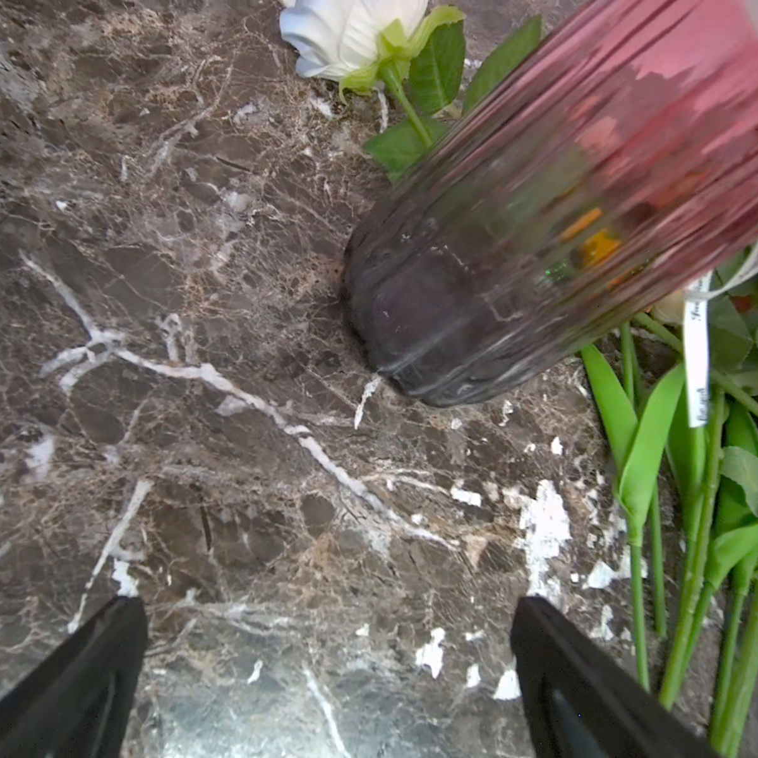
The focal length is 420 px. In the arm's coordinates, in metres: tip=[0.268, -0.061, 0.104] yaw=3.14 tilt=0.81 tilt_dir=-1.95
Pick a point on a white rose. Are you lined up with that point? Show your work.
White rose: pixel (330, 30)
Spot straight below the gripper: (248, 565)
Error right in the image ≈ 0.018 m
Error up in the image ≈ 0.221 m
Image right, in the arm's axes = (cos(yaw), sin(yaw)) = (cos(3.14), sin(3.14)) = (-1.000, 0.002)
Image up, in the arm's axes = (-sin(yaw), cos(yaw)) = (-0.002, -1.000)
Move = error right × image right + error up × image up = 0.018 × (-1.000, 0.002) + 0.221 × (-0.002, -1.000) = (-0.018, -0.221) m
Target = tip + move = (0.268, -0.061) + (-0.018, -0.221) = (0.250, -0.282) m
Distance to move = √((-0.018)² + (-0.221)²) = 0.222 m
Lined up (within 0.02 m)? 0.222 ≥ 0.02, so no
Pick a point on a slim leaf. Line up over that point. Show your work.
Slim leaf: pixel (436, 74)
Spot straight below the gripper: (248, 565)
Error right in the image ≈ 0.074 m
Error up in the image ≈ 0.217 m
Image right, in the arm's axes = (cos(yaw), sin(yaw)) = (cos(3.14), sin(3.14)) = (-1.000, 0.002)
Image up, in the arm's axes = (-sin(yaw), cos(yaw)) = (-0.002, -1.000)
Move = error right × image right + error up × image up = 0.074 × (-1.000, 0.002) + 0.217 × (-0.002, -1.000) = (-0.074, -0.217) m
Target = tip + move = (0.268, -0.061) + (-0.074, -0.217) = (0.194, -0.278) m
Distance to move = √((-0.074)² + (-0.217)²) = 0.229 m
Lined up to begin with (within 0.02 m)? 0.229 ≥ 0.02, so no
